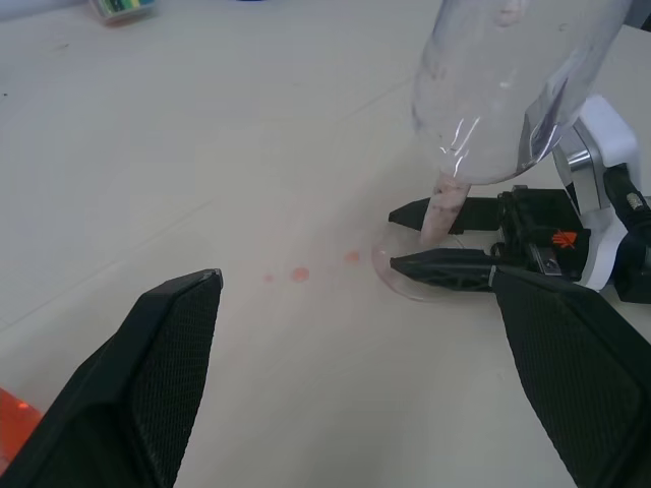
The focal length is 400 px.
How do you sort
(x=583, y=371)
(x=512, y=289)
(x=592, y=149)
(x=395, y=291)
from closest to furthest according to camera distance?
(x=583, y=371) → (x=512, y=289) → (x=592, y=149) → (x=395, y=291)

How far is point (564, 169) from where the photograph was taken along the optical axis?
0.688ft

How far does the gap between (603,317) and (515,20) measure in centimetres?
11.5

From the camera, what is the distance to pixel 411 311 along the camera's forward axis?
245mm

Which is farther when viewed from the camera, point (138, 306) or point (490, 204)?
point (490, 204)

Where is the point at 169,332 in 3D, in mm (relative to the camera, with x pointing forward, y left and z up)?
(69, 27, -15)

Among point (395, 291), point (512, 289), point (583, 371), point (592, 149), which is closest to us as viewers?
point (583, 371)

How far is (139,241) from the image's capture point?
0.27 metres

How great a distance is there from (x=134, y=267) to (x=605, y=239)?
267 millimetres

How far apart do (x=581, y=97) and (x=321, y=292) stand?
6.51 inches

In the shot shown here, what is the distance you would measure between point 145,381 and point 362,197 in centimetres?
26.0

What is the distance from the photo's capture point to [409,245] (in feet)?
0.92

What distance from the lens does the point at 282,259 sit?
26.7cm

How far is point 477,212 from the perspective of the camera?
0.28 metres

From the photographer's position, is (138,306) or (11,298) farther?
(11,298)

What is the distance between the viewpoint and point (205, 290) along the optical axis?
9.1 centimetres

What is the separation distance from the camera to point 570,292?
76mm

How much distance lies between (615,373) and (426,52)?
0.15 meters

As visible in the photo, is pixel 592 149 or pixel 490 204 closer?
pixel 592 149

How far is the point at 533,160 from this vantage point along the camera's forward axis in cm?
17.1

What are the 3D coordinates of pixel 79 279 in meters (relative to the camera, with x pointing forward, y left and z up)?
(0.245, 0.152, -0.021)

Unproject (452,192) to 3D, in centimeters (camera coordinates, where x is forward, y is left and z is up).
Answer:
(22.5, -7.0, 2.9)

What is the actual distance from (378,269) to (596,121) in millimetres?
142
